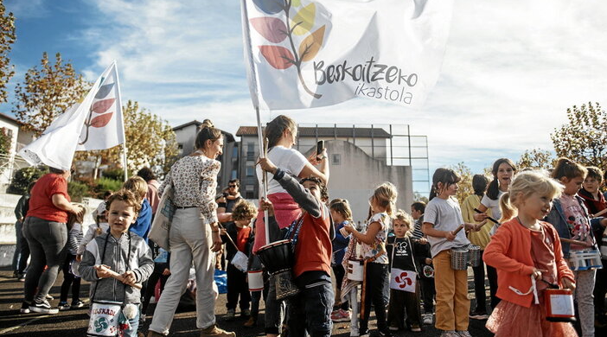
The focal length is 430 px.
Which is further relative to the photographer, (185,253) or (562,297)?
(185,253)

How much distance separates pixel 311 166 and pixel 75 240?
192 inches

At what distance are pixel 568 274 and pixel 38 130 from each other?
25.1 meters

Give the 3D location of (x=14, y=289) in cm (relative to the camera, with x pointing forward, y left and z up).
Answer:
(766, 514, -216)

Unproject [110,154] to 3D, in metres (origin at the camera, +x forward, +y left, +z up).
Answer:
(27.87, 12.46, 0.92)

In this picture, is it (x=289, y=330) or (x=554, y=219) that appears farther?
(x=554, y=219)

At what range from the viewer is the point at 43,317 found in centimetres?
541

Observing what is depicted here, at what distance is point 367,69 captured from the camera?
4012 millimetres

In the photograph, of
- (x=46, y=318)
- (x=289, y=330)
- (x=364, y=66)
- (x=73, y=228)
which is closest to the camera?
(x=289, y=330)

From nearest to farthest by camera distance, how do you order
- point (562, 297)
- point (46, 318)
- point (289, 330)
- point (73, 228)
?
point (562, 297)
point (289, 330)
point (46, 318)
point (73, 228)

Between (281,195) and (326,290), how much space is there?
88 centimetres

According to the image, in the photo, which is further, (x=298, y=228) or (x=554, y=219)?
(x=554, y=219)

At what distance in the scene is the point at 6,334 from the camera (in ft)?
14.9

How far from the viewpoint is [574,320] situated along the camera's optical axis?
8.75ft

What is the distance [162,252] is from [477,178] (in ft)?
14.7

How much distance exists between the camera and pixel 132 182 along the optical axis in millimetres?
4785

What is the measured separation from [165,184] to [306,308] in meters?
2.22

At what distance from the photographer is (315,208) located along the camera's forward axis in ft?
10.1

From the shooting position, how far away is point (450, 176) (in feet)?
15.5

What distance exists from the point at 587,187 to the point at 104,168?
131 ft

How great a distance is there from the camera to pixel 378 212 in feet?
16.5

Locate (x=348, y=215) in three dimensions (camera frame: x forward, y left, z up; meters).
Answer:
(5.89, -0.62, -0.64)

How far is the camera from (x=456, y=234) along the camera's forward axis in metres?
4.55
